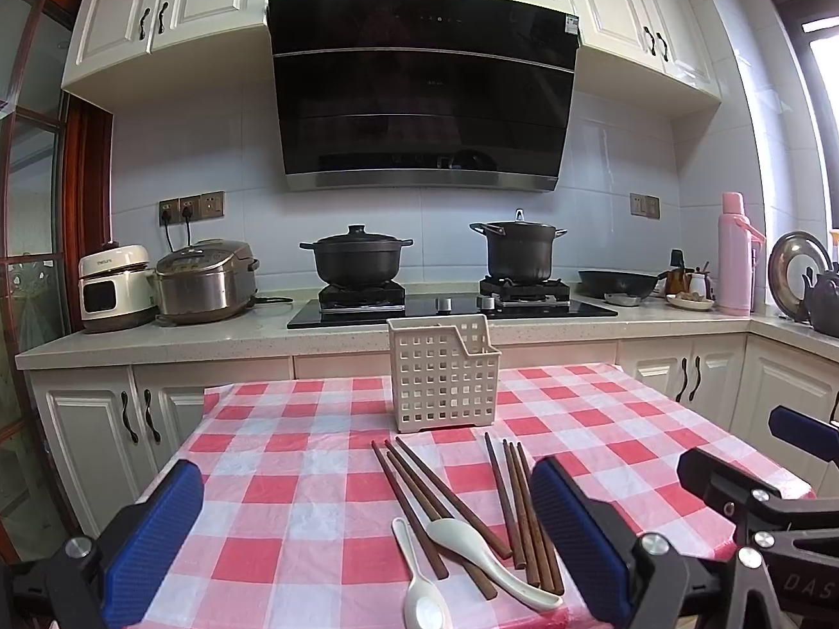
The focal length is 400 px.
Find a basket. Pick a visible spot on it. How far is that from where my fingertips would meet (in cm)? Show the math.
Where the fingertips would meet: pixel (366, 455), depth ≈ 13.1 cm
Basket: pixel (445, 362), depth ≈ 51.5 cm
Forward = object depth − fingertip depth = 51.5 − 13.1 = 38.4 cm
Right of the fingertips ≈ 10.3 cm
Down from the fingertips ≈ -2.1 cm
Distance = √(forward² + right² + down²) = √(38.4² + 10.3² + (-2.1)²) = 39.8 cm
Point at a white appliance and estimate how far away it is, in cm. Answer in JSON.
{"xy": [117, 298], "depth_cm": 94.4}
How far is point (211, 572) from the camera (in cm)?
28.3
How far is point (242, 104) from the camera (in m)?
1.15
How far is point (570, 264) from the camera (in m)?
1.34
